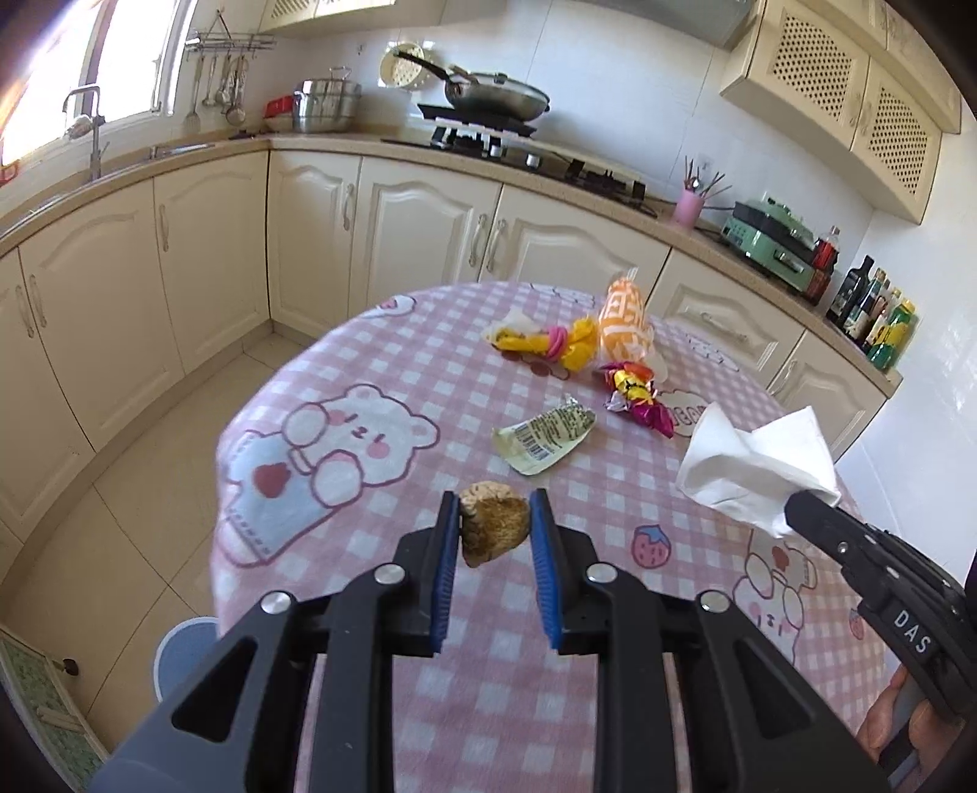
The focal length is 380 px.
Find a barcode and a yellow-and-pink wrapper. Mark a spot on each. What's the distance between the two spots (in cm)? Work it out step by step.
Barcode: at (527, 441), depth ≈ 22.6 cm
Yellow-and-pink wrapper: at (550, 342), depth ≈ 28.3 cm
Offset in the image plane ≈ 7.4 cm
Depth offset = 28.3 - 22.6 = 5.7 cm
Distance = √(offset in the image plane² + depth offset²) = √(7.4² + 5.7²) = 9.3 cm
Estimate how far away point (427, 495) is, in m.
0.183
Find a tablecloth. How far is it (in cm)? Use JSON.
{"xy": [367, 549], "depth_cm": 15.3}
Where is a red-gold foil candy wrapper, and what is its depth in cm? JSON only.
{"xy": [635, 391], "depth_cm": 25.2}
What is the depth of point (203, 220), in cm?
75.2
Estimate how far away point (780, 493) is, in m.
0.136
